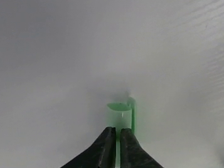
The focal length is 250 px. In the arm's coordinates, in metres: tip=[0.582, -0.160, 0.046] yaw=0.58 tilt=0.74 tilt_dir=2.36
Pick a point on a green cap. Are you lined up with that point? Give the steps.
Green cap: pixel (122, 115)
Spot straight below the gripper: (125, 124)
Error right in the image ≈ 0.004 m
Error up in the image ≈ 0.011 m
Image right, in the arm's axes = (cos(yaw), sin(yaw)) = (cos(0.58), sin(0.58)) = (0.836, 0.548)
Image up, in the arm's axes = (-sin(yaw), cos(yaw)) = (-0.548, 0.836)
Move = error right × image right + error up × image up = 0.004 × (0.836, 0.548) + 0.011 × (-0.548, 0.836) = (-0.003, 0.011) m
Target = tip + move = (0.582, -0.160) + (-0.003, 0.011) = (0.579, -0.149) m
Distance to move = √((-0.003)² + 0.011²) = 0.011 m
Lined up (within 0.02 m)? 0.011 < 0.02, so yes
